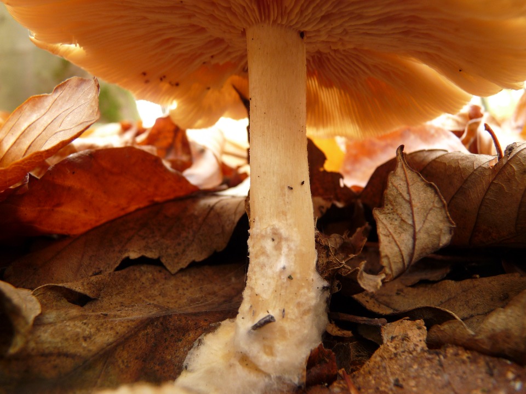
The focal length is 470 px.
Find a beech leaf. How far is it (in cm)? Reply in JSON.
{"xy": [135, 241], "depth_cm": 10.0}
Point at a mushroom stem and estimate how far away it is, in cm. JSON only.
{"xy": [279, 210], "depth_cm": 8.6}
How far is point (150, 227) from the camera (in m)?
0.10
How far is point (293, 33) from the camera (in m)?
0.09
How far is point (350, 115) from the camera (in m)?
0.14
